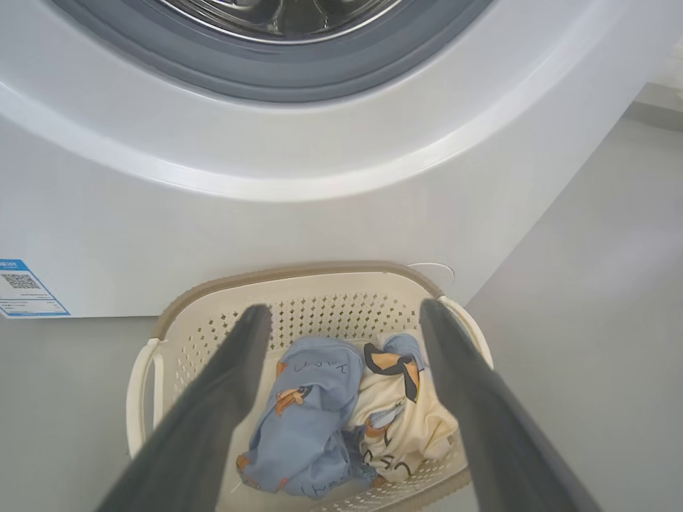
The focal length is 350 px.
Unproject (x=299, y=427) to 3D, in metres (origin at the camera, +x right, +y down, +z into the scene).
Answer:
(-0.036, 0.150, 0.313)

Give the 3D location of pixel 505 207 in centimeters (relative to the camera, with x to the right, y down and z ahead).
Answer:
(16.6, -4.9, 35.3)

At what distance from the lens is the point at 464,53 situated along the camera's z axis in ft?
0.783

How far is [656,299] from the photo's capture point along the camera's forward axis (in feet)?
2.085

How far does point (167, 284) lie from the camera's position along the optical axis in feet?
1.259

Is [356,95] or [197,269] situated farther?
[197,269]

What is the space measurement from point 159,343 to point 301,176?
0.184 meters

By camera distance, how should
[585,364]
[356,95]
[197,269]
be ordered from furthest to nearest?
1. [585,364]
2. [197,269]
3. [356,95]

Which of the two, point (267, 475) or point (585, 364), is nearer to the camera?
point (267, 475)

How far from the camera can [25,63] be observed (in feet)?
0.675

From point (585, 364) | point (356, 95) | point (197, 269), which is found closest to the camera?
point (356, 95)

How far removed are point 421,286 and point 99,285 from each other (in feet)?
1.110

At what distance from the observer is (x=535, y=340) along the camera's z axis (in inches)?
20.91

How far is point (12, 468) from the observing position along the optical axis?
33.2cm

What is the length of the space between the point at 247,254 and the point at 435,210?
191mm

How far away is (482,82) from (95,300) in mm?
434

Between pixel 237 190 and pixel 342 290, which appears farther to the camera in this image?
pixel 342 290

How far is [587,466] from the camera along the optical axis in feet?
1.400

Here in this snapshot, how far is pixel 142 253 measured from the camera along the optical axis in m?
0.337

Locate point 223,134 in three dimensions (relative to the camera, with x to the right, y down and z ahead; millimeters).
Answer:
(-90, -91, 267)

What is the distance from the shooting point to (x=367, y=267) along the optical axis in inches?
15.37

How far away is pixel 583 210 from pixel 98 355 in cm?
91.5

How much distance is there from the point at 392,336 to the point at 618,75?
0.297 m
